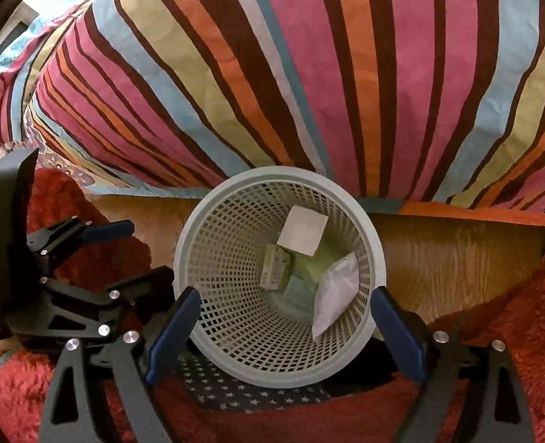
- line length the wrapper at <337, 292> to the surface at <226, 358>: 6.2 inches
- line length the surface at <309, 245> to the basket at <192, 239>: 5.9 inches
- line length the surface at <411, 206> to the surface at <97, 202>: 41.6 inches
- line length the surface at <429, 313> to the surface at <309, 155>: 14.4 inches
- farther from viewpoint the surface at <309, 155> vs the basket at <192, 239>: The basket at <192, 239>
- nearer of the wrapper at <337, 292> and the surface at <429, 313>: The wrapper at <337, 292>
